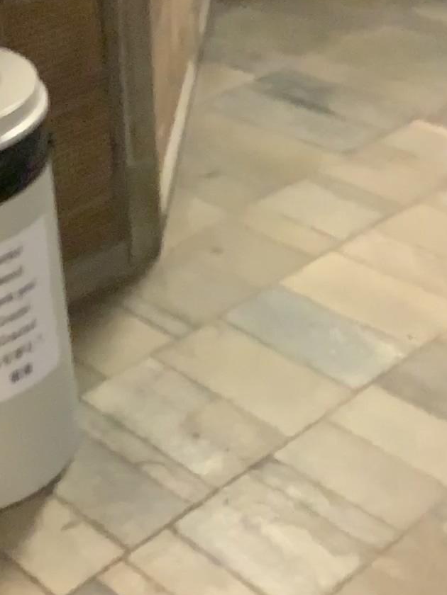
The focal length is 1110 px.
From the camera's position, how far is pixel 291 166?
3.15m

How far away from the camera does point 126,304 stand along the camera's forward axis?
2563mm

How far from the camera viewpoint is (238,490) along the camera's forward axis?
2.03 meters

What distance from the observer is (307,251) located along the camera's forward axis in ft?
9.01

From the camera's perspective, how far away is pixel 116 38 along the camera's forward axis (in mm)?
2398

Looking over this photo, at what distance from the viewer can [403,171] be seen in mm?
3113

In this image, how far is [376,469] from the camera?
2.07m

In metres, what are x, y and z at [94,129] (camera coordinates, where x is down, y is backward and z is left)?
(-0.38, -2.47, 0.29)

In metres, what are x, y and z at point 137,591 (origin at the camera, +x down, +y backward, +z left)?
(0.48, -1.82, 0.14)

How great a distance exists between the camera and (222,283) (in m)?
2.63

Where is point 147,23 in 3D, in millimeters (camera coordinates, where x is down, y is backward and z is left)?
(-677, -2741, 187)

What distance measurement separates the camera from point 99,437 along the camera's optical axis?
7.07 ft
